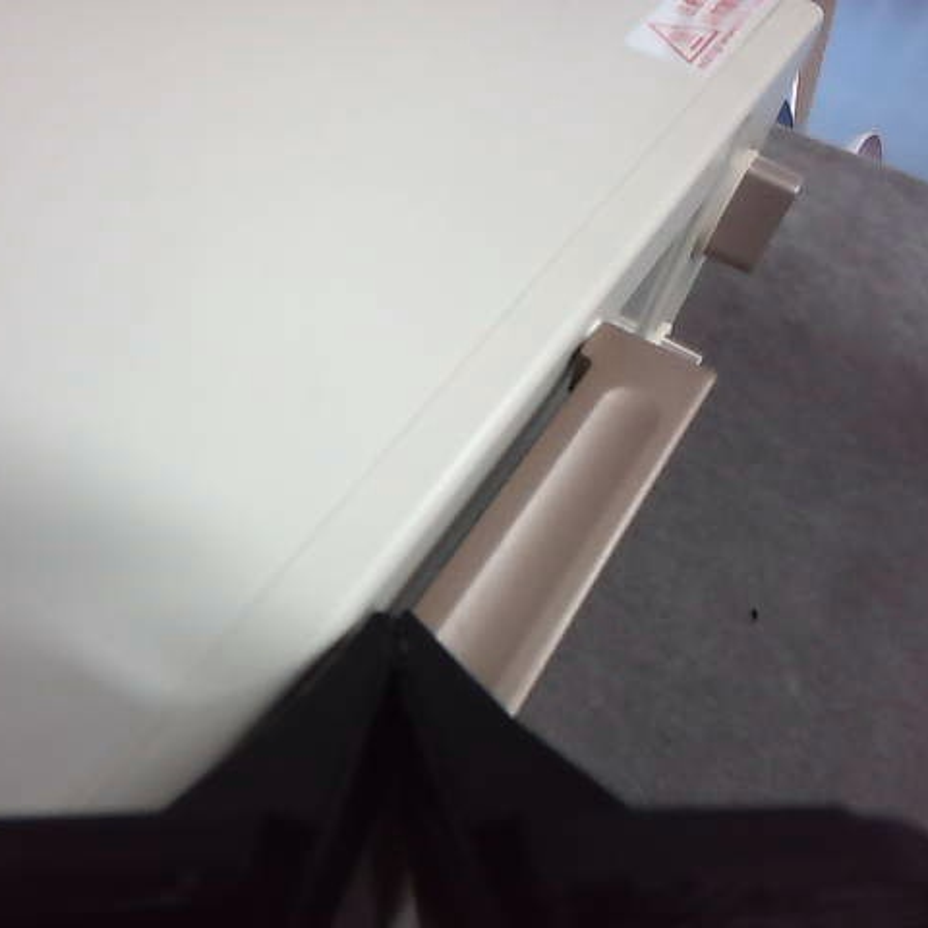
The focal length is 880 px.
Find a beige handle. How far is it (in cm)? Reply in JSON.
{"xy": [507, 594], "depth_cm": 14.6}
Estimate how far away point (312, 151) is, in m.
0.185
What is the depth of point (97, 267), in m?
0.163
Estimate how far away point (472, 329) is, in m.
0.161
